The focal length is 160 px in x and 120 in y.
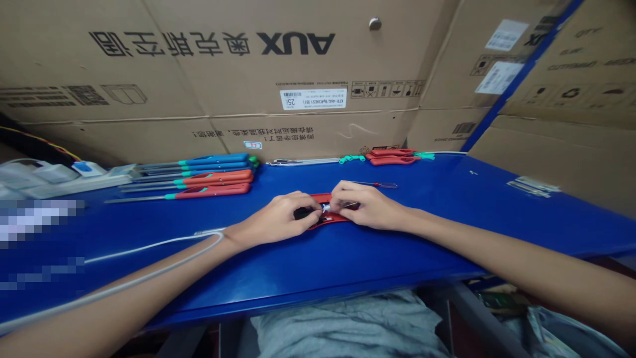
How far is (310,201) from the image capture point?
24.4 centimetres

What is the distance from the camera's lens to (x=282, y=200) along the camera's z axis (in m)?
0.221

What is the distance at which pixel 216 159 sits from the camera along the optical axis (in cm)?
36.6

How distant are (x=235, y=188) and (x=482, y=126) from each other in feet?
2.312

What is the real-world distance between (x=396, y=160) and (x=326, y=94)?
0.285m

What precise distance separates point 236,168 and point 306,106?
0.828ft

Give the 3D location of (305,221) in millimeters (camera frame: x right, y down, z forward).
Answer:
(-25, 79, 225)

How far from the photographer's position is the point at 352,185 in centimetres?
24.4

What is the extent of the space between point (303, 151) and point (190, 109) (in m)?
0.271

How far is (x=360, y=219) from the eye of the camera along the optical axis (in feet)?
0.738

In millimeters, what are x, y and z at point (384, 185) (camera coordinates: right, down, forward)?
(135, 19, 353)

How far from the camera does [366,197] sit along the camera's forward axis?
211 millimetres

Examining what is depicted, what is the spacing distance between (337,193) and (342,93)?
0.996 ft

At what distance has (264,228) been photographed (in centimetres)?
20.1

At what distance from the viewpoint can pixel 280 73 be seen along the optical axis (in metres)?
0.306

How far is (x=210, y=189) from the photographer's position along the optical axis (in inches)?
13.36

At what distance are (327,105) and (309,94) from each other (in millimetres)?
48

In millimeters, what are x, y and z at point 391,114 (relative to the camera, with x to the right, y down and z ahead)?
(173, -216, 403)
